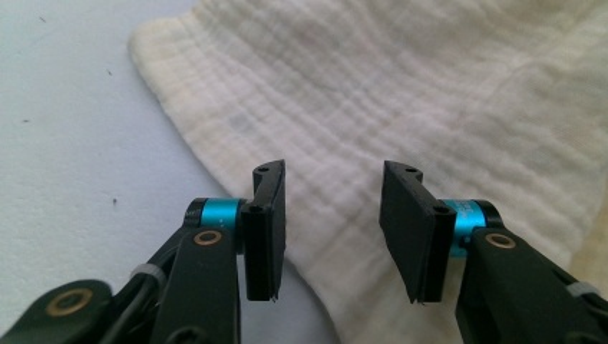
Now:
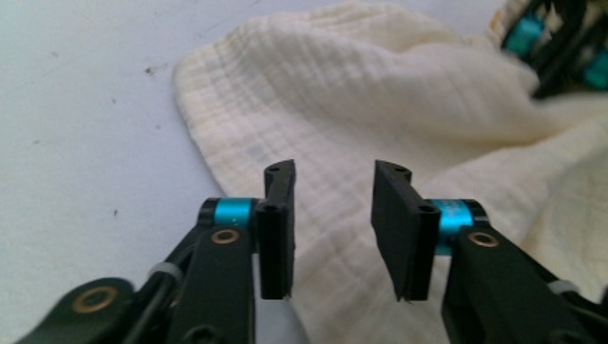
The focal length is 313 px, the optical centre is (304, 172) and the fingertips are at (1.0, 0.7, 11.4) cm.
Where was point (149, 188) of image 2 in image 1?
[151, 173]
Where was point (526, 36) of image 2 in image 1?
out of view
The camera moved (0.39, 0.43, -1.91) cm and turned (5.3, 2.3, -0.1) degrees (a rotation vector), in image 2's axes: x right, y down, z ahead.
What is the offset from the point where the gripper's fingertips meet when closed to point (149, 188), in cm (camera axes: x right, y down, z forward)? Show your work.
Same point in image 1: (151, 173)
Lens distortion: small
Without the rotation = (151, 173) rotated by (-5.3, -2.3, 0.1) degrees = (134, 202)
Disparity in x = 134 − 149 = -15 px
Pixels from centre = 134 − 304 = -170 px
Depth = (focal length × move right − pixels from centre × move ahead) ÷ disparity = (313 × 0.39 − (-170) × (-1.91)) ÷ (-15) = (122.07 − 324.7) ÷ (-15) = -202.63 ÷ (-15) = 13.5 cm
Right of the camera = (x − centre x) × depth ÷ focal length = (149 − 304) × 13.5 ÷ 313 = -6.7 cm
Down from the camera = (y − centre y) × depth ÷ focal length = (188 − 172) × 13.5 ÷ 313 = 0.7 cm
Offset = (right, down, depth) − fingertips = (-6.7, 0.7, 13.5) − (1.0, 0.7, 11.4) = (-7.7, 0.0, 2.1) cm
Between the fingers? no
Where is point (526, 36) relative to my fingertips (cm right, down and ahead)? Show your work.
Same point in image 1: out of view, so can't triangulate
Depth by eye ≈ 12.1 cm
Right of the camera = (x − centre x) × depth ÷ focal length = (526 − 304) × 12.1 ÷ 313 = 8.6 cm
Down from the camera = (y − centre y) × depth ÷ focal length = (36 − 172) × 12.1 ÷ 313 = -5.3 cm
Offset = (right, down, depth) − fingertips = (8.6, -5.3, 12.1) − (1.0, 0.7, 11.4) = (7.6, -6.0, 0.7) cm
Between the fingers? no
